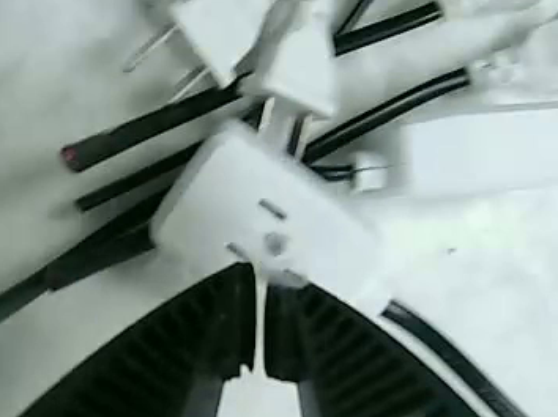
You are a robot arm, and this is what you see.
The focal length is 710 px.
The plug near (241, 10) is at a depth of 171 mm.
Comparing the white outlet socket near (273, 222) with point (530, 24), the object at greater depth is point (530, 24).
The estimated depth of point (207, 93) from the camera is 173 mm.
